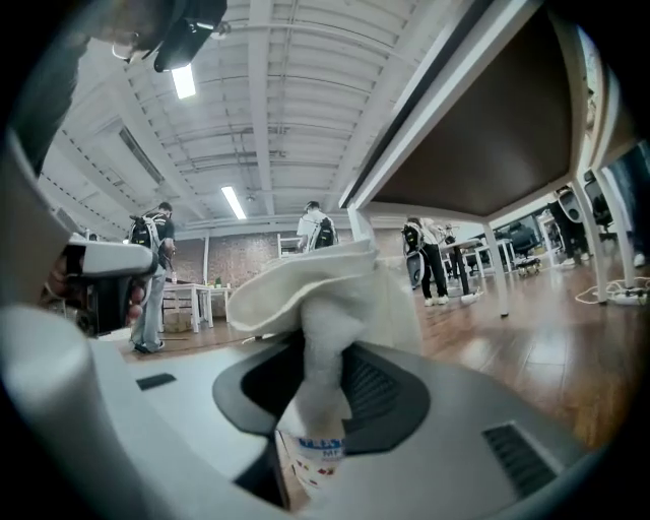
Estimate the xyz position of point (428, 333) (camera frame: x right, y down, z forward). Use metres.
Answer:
(0.703, 0.513, 0.855)

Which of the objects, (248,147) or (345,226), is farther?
(345,226)

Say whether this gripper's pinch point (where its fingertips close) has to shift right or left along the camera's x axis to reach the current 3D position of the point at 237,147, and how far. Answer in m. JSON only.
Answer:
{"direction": "left", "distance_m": 1.477}

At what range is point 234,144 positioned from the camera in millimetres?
2019

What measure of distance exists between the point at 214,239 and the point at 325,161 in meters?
3.605

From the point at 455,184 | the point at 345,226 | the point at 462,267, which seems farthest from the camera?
the point at 345,226

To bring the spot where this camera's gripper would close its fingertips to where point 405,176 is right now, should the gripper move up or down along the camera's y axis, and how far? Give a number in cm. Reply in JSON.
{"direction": "up", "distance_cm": 27.5}

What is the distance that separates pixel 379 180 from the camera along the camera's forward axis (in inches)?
13.10

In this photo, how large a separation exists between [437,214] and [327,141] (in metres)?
2.542

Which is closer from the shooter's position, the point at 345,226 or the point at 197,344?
the point at 197,344

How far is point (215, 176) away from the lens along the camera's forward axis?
2544mm

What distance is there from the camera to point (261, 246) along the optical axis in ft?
13.467

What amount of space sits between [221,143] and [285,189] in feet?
5.684

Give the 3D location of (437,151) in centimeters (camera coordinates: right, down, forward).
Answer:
(26.3, -24.6, 26.5)

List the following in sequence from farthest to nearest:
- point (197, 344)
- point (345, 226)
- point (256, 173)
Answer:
point (345, 226) > point (256, 173) > point (197, 344)

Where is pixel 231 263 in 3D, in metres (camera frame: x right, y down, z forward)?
(-2.524, 0.162, 3.803)

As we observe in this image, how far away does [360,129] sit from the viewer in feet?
6.445

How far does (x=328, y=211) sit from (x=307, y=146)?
6.342ft

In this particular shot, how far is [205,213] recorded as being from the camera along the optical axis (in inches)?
134.56

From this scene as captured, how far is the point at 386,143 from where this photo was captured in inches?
10.86

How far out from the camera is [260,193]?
9.732ft

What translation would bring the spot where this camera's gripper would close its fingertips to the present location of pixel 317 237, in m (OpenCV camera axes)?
(-0.065, -0.283, 1.592)

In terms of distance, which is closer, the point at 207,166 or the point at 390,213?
the point at 390,213

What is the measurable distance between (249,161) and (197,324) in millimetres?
2979

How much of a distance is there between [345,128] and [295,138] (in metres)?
0.859

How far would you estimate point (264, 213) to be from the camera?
13.512ft

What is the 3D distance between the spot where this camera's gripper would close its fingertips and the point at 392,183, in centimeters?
44.0
